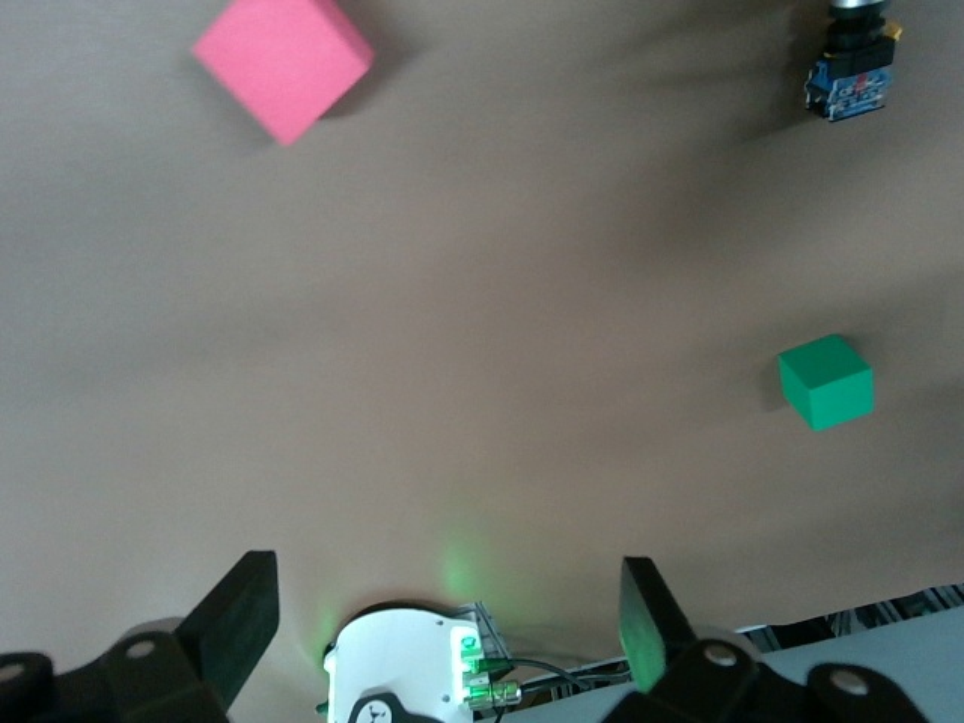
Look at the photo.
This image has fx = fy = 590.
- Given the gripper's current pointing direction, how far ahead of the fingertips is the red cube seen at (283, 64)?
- around 13.7 cm
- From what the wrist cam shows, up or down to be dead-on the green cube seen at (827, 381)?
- up
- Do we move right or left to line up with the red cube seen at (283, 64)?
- left
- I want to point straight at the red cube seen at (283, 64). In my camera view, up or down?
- up
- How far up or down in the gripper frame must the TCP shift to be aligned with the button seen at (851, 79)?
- up 21.6 cm
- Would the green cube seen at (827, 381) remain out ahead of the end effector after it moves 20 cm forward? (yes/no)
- yes
